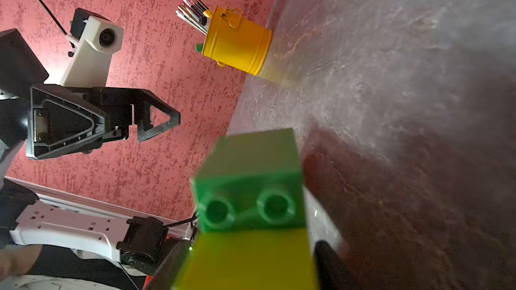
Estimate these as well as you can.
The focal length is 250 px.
### Forward distance along the gripper's pointing direction, fingertips to the yellow cup at x=235, y=42?
40.3 cm

### For alignment with the yellow cup at x=235, y=42, would you move the gripper left or right?
Left

